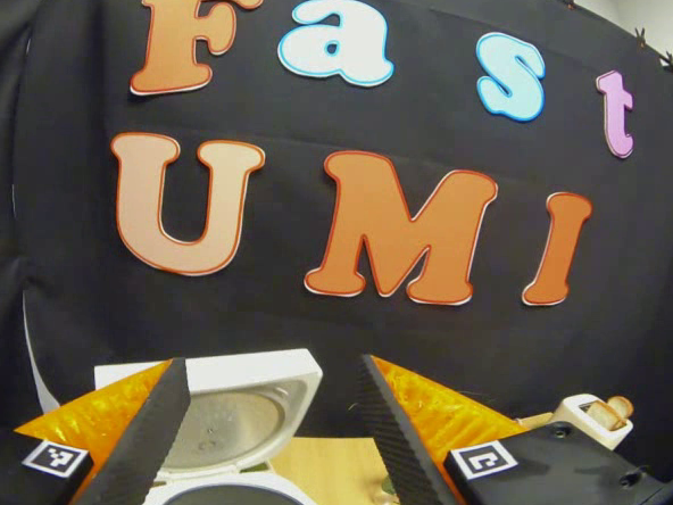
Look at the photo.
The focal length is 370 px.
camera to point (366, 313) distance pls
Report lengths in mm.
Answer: 756 millimeters.
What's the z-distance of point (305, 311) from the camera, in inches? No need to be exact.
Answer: 29 inches.
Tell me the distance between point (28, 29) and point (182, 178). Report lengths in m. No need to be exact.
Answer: 0.63 meters.
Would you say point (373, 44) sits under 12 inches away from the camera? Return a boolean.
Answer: False
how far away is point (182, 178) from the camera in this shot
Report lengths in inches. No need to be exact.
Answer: 26 inches.
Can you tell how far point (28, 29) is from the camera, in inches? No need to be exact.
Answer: 18 inches.
